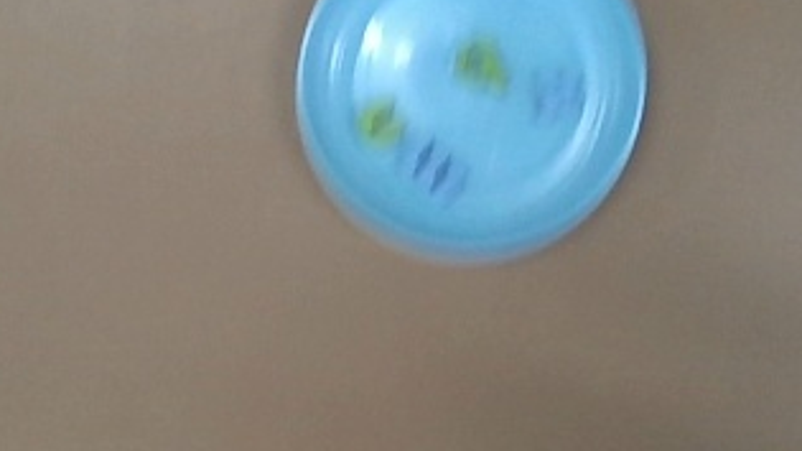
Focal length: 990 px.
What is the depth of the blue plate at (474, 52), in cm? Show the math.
Actual span ~ 20.0 cm
Edge pixels: (299, 81), (645, 81)
Apparent span = 645 - 299 = 346 px
Distance from the camera = focal length * actual span / apparent span = 990 * 20.0 / 346 = 57.2 cm
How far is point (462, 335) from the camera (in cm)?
61.2
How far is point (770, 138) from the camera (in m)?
0.580
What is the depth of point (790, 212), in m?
0.583
